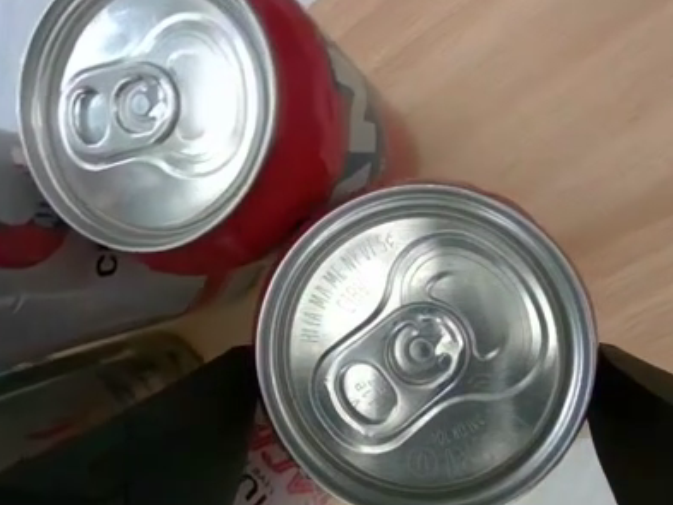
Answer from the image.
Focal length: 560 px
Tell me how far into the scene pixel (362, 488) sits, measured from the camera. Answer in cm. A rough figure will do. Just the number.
9
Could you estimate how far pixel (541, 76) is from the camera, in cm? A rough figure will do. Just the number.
19
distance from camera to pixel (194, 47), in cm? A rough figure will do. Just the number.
10
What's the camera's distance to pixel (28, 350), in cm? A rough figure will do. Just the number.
12
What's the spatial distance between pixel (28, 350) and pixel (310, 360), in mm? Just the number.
68
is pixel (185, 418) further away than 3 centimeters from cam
yes
